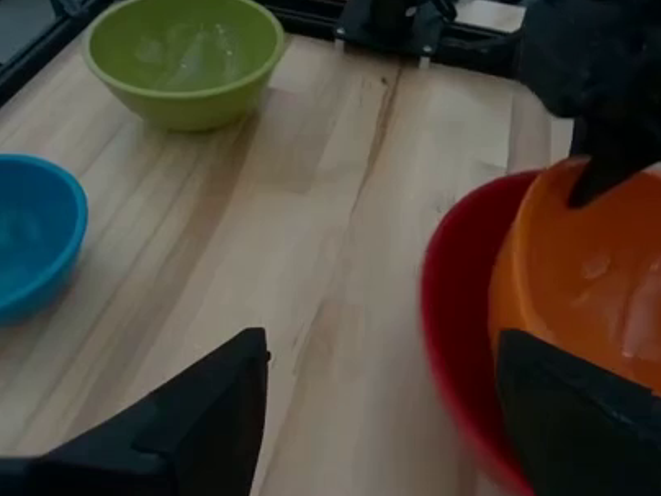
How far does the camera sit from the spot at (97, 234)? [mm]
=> 470 millimetres
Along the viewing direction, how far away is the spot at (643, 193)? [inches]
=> 14.1 inches
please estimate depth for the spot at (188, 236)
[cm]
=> 47.6 centimetres
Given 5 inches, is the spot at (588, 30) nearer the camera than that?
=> No
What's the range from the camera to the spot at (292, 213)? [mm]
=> 501 millimetres
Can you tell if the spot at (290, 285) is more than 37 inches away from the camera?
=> No
